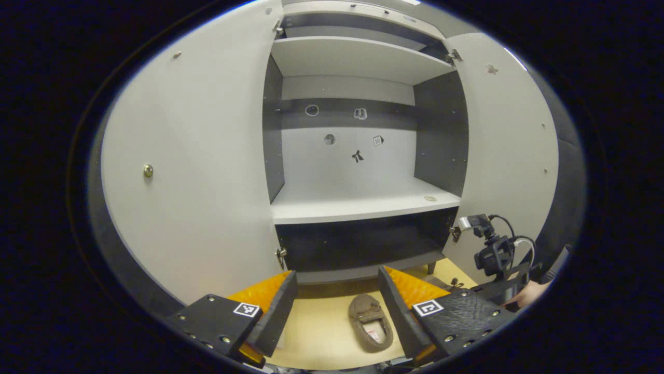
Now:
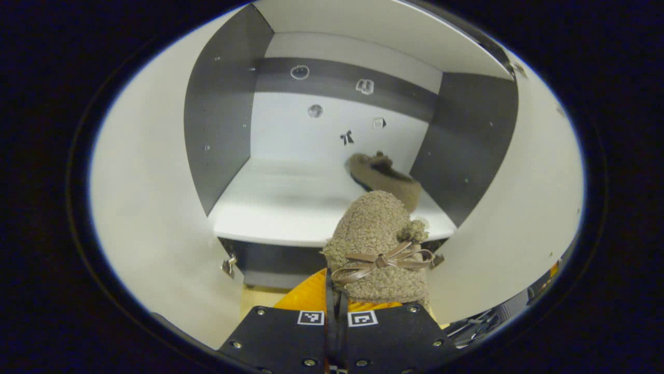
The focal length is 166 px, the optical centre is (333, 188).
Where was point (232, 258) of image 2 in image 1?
[283, 251]
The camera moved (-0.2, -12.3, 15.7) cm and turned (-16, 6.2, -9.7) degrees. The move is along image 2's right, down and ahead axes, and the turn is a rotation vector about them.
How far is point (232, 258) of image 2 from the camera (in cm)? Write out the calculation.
Match in image 1: (283, 251)
Lens distortion: too large to triangulate
Estimated depth ~ 25.7 cm
